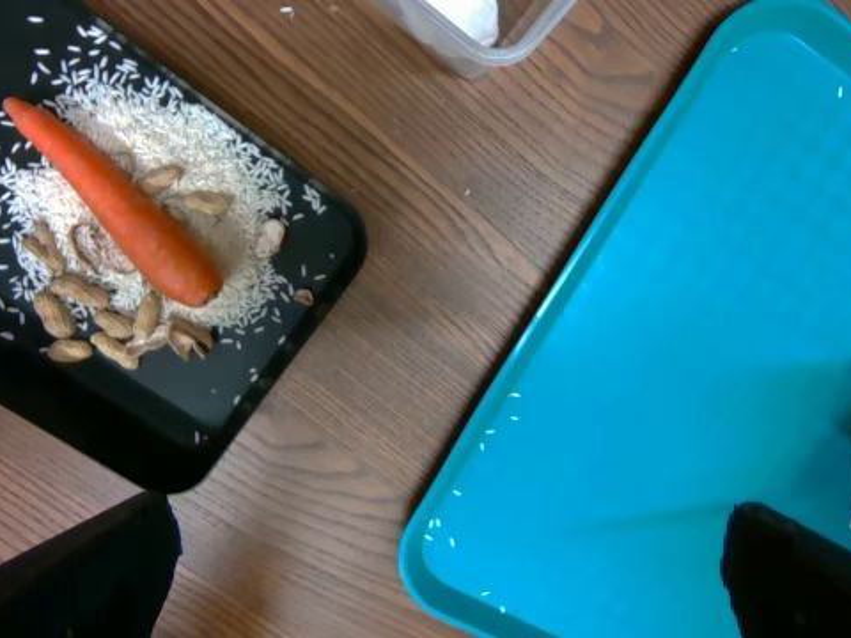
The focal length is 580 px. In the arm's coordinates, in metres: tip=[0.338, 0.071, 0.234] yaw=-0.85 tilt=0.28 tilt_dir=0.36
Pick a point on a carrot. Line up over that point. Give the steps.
Carrot: at (156, 245)
Going straight down, the gripper lands at: (410, 297)
Error right in the image ≈ -0.123 m
Error up in the image ≈ 0.032 m
Image right, in the arm's axes = (cos(yaw), sin(yaw)) = (cos(-0.85), sin(-0.85)) = (0.660, -0.751)
Image up, in the arm's axes = (-sin(yaw), cos(yaw)) = (0.751, 0.660)
Move = error right × image right + error up × image up = -0.123 × (0.660, -0.751) + 0.032 × (0.751, 0.660) = (-0.057, 0.113) m
New position = tip + move = (0.338, 0.071) + (-0.057, 0.113) = (0.281, 0.184) m
Length of the move = √((-0.057)² + 0.113²) = 0.127 m
Lined up before the move (within 0.02 m)? 0.127 ≥ 0.02, so no
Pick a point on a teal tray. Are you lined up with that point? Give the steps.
Teal tray: at (695, 374)
Going straight down, the gripper lands at: (410, 297)
Error right in the image ≈ 0.173 m
Error up in the image ≈ -0.049 m
Image right, in the arm's axes = (cos(yaw), sin(yaw)) = (cos(-0.85), sin(-0.85)) = (0.660, -0.751)
Image up, in the arm's axes = (-sin(yaw), cos(yaw)) = (0.751, 0.660)
Move = error right × image right + error up × image up = 0.173 × (0.660, -0.751) + (-0.049) × (0.751, 0.660) = (0.077, -0.162) m
New position = tip + move = (0.338, 0.071) + (0.077, -0.162) = (0.415, -0.091) m
Length of the move = √(0.077² + (-0.162)²) = 0.179 m
Lined up (within 0.02 m)? 0.179 ≥ 0.02, so no
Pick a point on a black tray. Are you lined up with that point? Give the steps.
Black tray: at (153, 419)
Going straight down, the gripper lands at: (410, 297)
Error right in the image ≈ -0.148 m
Error up in the image ≈ -0.070 m
Image right, in the arm's axes = (cos(yaw), sin(yaw)) = (cos(-0.85), sin(-0.85)) = (0.660, -0.751)
Image up, in the arm's axes = (-sin(yaw), cos(yaw)) = (0.751, 0.660)
Move = error right × image right + error up × image up = -0.148 × (0.660, -0.751) + (-0.070) × (0.751, 0.660) = (-0.150, 0.065) m
New position = tip + move = (0.338, 0.071) + (-0.150, 0.065) = (0.188, 0.136) m
Length of the move = √((-0.150)² + 0.065²) = 0.163 m
Lined up (within 0.02 m)? 0.163 ≥ 0.02, so no
